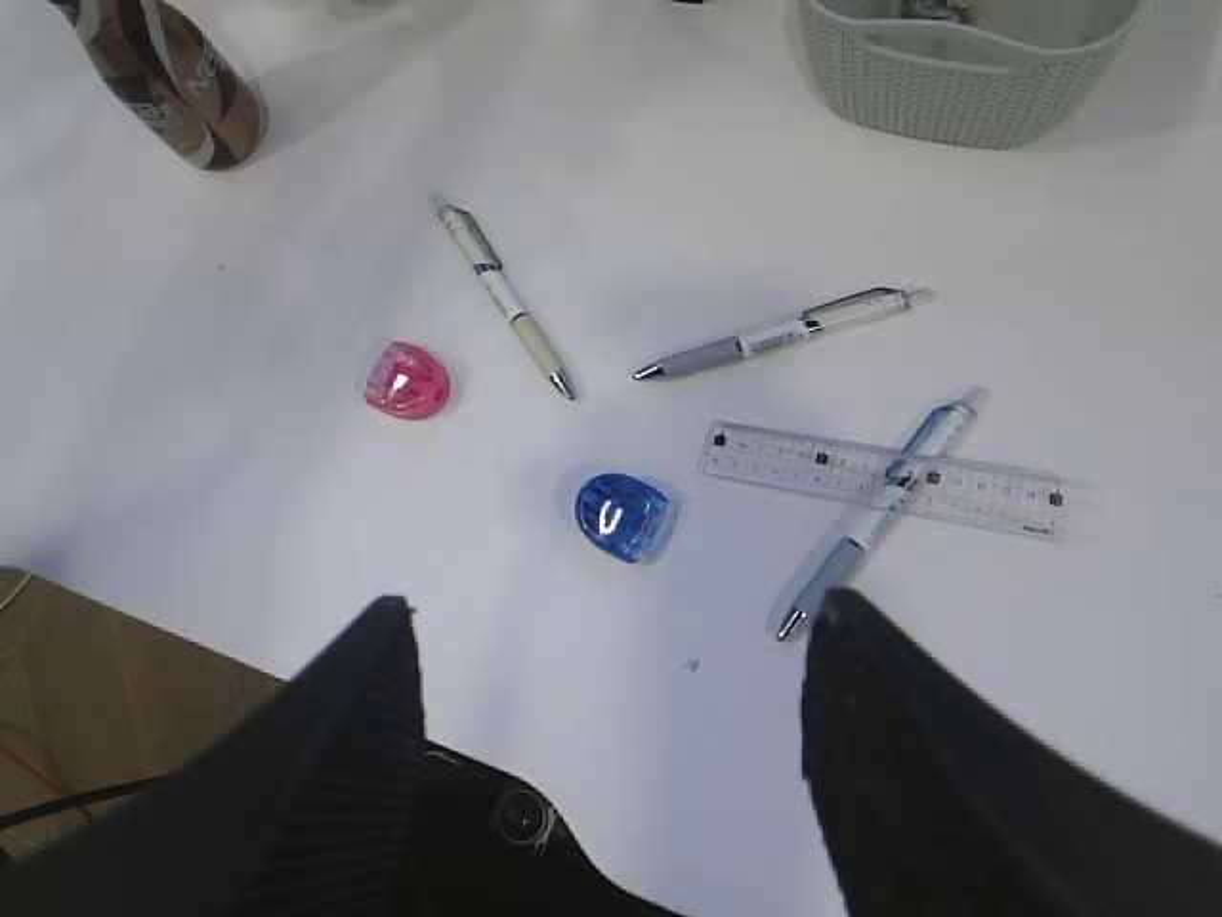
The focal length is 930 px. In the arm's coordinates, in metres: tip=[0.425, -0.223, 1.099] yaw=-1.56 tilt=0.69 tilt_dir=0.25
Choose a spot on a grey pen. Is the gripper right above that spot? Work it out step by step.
Grey pen: pixel (875, 304)
Spot straight below the gripper: (730, 641)
Gap right in the picture ≈ 0.077 m
Gap up in the picture ≈ 0.159 m
Picture right, in the arm's axes = (cos(yaw), sin(yaw)) = (cos(-1.56), sin(-1.56)) = (0.011, -1.000)
Picture up, in the arm's axes = (-sin(yaw), cos(yaw)) = (1.000, 0.011)
Move = gap right · picture right + gap up · picture up = 0.077 · (0.011, -1.000) + 0.159 · (1.000, 0.011) = (0.160, -0.075) m
Goal = tip + move = (0.425, -0.223) + (0.160, -0.075) = (0.585, -0.298) m
Length of the move = √(0.160² + (-0.075)²) = 0.177 m
Lined up (within 0.02 m)? 0.177 ≥ 0.02, so no
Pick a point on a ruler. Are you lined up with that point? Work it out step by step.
Ruler: pixel (982, 495)
Spot straight below the gripper: (730, 641)
Gap right in the picture ≈ 0.114 m
Gap up in the picture ≈ 0.061 m
Picture right, in the arm's axes = (cos(yaw), sin(yaw)) = (cos(-1.56), sin(-1.56)) = (0.011, -1.000)
Picture up, in the arm's axes = (-sin(yaw), cos(yaw)) = (1.000, 0.011)
Move = gap right · picture right + gap up · picture up = 0.114 · (0.011, -1.000) + 0.061 · (1.000, 0.011) = (0.062, -0.113) m
Goal = tip + move = (0.425, -0.223) + (0.062, -0.113) = (0.487, -0.336) m
Length of the move = √(0.062² + (-0.113)²) = 0.129 m
Lined up (within 0.02 m)? 0.129 ≥ 0.02, so no
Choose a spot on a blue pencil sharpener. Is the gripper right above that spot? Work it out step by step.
Blue pencil sharpener: pixel (621, 511)
Spot straight below the gripper: (730, 641)
Gap right in the picture ≈ -0.046 m
Gap up in the picture ≈ 0.060 m
Picture right, in the arm's axes = (cos(yaw), sin(yaw)) = (cos(-1.56), sin(-1.56)) = (0.011, -1.000)
Picture up, in the arm's axes = (-sin(yaw), cos(yaw)) = (1.000, 0.011)
Move = gap right · picture right + gap up · picture up = -0.046 · (0.011, -1.000) + 0.060 · (1.000, 0.011) = (0.059, 0.047) m
Goal = tip + move = (0.425, -0.223) + (0.059, 0.047) = (0.484, -0.176) m
Length of the move = √(0.059² + 0.047²) = 0.075 m
Lined up (within 0.02 m)? 0.075 ≥ 0.02, so no
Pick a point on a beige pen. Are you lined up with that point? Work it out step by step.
Beige pen: pixel (472, 243)
Spot straight below the gripper: (730, 641)
Gap right in the picture ≈ -0.131 m
Gap up in the picture ≈ 0.212 m
Picture right, in the arm's axes = (cos(yaw), sin(yaw)) = (cos(-1.56), sin(-1.56)) = (0.011, -1.000)
Picture up, in the arm's axes = (-sin(yaw), cos(yaw)) = (1.000, 0.011)
Move = gap right · picture right + gap up · picture up = -0.131 · (0.011, -1.000) + 0.212 · (1.000, 0.011) = (0.211, 0.133) m
Goal = tip + move = (0.425, -0.223) + (0.211, 0.133) = (0.636, -0.090) m
Length of the move = √(0.211² + 0.133²) = 0.249 m
Lined up (within 0.02 m)? 0.249 ≥ 0.02, so no
